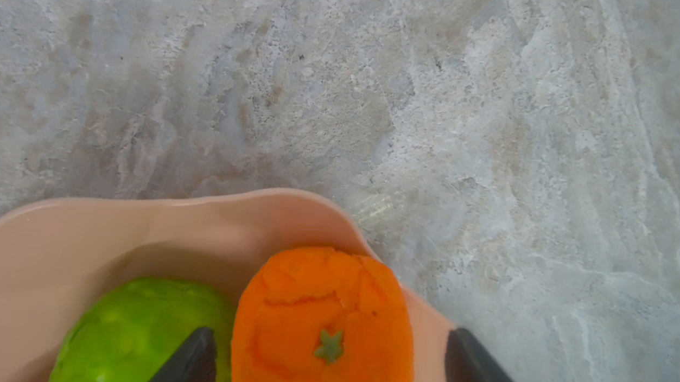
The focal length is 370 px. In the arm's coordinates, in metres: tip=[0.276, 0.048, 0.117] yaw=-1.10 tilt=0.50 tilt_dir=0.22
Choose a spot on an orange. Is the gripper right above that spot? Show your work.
Orange: pixel (322, 351)
Going straight down, the gripper lands at: (314, 301)
Offset right in the image ~ 0.002 m
Offset up in the image ~ -0.013 m
Image right, in the arm's axes = (cos(yaw), sin(yaw)) = (cos(-1.10), sin(-1.10)) = (0.454, -0.891)
Image up, in the arm's axes = (-sin(yaw), cos(yaw)) = (0.891, 0.454)
Move = offset right * image right + offset up * image up = 0.002 * (0.454, -0.891) + (-0.013) * (0.891, 0.454) = (-0.011, -0.008) m
Target = tip + move = (0.276, 0.048) + (-0.011, -0.008) = (0.265, 0.040) m
Distance to move = sqrt((-0.011)**2 + (-0.008)**2) = 0.014 m
Lined up (within 0.02 m)? 0.014 < 0.02, so yes
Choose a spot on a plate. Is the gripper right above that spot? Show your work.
Plate: pixel (63, 244)
Going straight down, the gripper lands at: (314, 301)
Offset right in the image ~ -0.088 m
Offset up in the image ~ 0.016 m
Image right, in the arm's axes = (cos(yaw), sin(yaw)) = (cos(-1.10), sin(-1.10)) = (0.454, -0.891)
Image up, in the arm's axes = (-sin(yaw), cos(yaw)) = (0.891, 0.454)
Move = offset right * image right + offset up * image up = -0.088 * (0.454, -0.891) + 0.016 * (0.891, 0.454) = (-0.026, 0.086) m
Target = tip + move = (0.276, 0.048) + (-0.026, 0.086) = (0.250, 0.134) m
Distance to move = sqrt((-0.026)**2 + 0.086**2) = 0.090 m
Lined up (within 0.02 m)? 0.090 >= 0.02, so no
